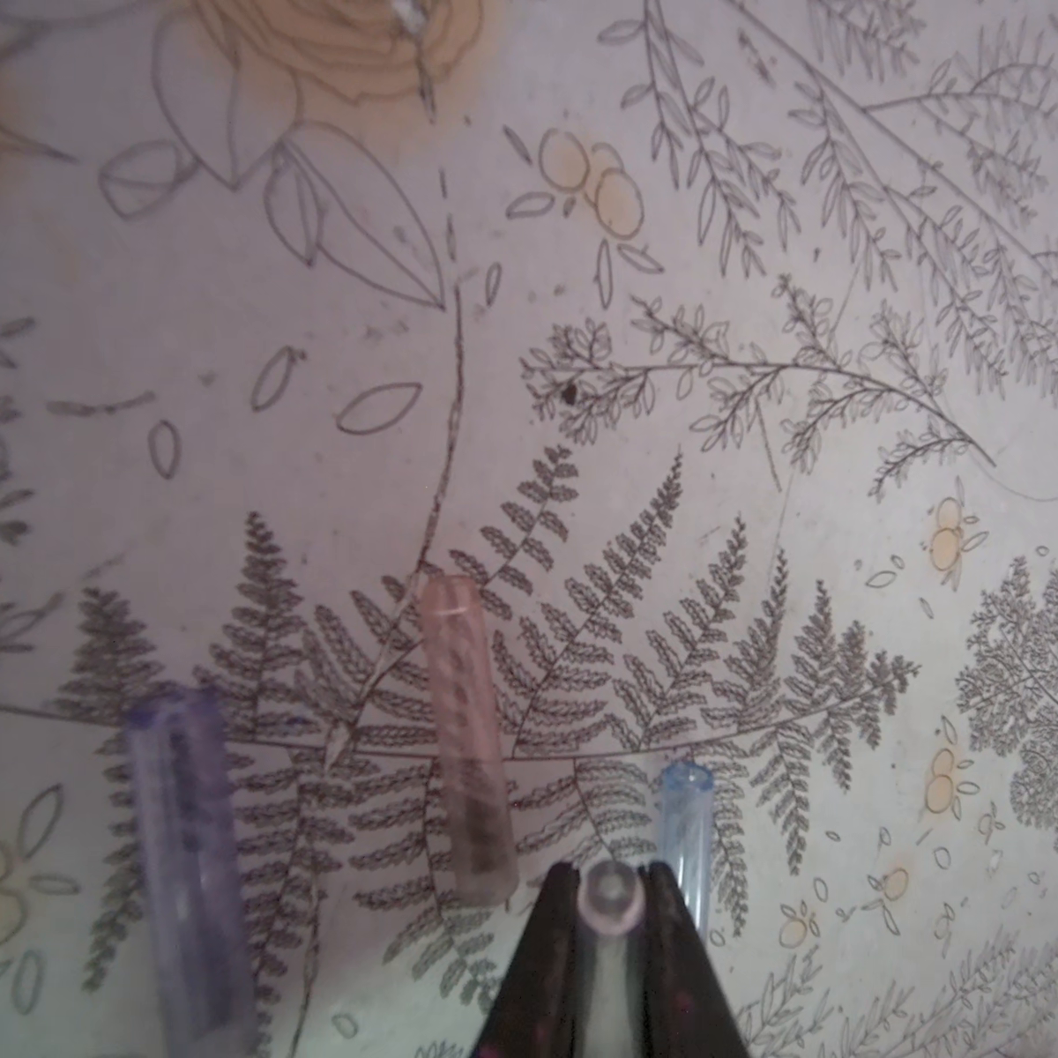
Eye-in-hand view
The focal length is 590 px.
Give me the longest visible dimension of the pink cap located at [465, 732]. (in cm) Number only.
5.3

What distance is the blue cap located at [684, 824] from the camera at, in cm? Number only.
11.2

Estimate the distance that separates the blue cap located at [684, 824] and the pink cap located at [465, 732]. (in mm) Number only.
46

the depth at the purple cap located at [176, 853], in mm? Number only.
77

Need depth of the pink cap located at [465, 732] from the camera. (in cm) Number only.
9.3

